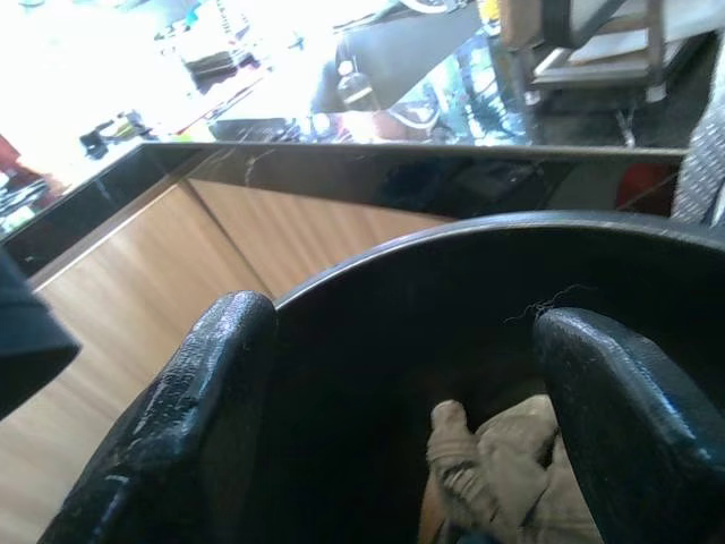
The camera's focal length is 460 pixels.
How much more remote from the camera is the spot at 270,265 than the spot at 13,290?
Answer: 36.5 in
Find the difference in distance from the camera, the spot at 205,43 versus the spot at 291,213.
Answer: 15.7 in
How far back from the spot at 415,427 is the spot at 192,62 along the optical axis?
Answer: 37.7 in
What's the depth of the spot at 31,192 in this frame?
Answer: 43.9 in
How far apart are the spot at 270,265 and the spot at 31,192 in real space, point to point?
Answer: 23.8 in
